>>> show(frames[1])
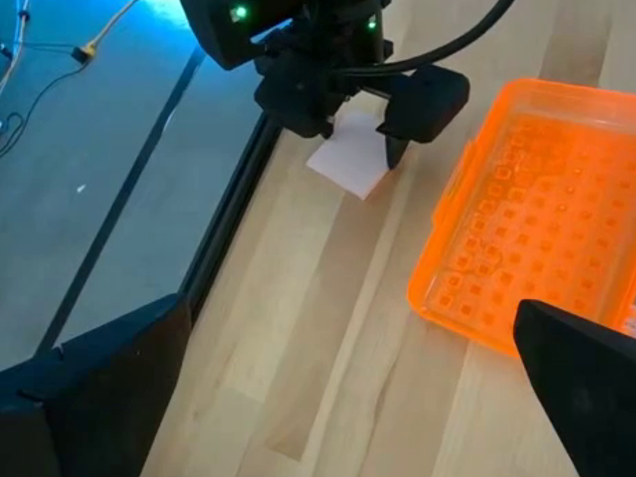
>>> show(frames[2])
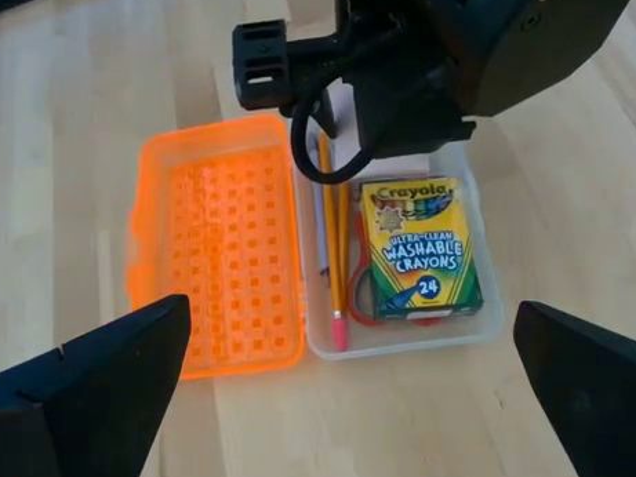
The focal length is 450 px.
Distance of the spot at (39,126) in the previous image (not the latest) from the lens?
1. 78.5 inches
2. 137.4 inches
1.
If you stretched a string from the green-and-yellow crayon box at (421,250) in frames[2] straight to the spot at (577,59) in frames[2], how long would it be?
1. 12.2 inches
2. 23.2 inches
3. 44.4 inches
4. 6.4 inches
4.
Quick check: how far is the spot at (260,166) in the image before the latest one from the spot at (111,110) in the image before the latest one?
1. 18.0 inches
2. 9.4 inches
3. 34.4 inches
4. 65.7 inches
4.
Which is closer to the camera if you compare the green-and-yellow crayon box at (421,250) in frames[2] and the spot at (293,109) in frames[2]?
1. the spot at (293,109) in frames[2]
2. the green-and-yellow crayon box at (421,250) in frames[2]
1.
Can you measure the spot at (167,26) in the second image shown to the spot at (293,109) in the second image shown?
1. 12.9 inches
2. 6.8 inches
1.
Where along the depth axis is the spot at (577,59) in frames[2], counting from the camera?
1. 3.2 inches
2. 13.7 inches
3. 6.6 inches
3.
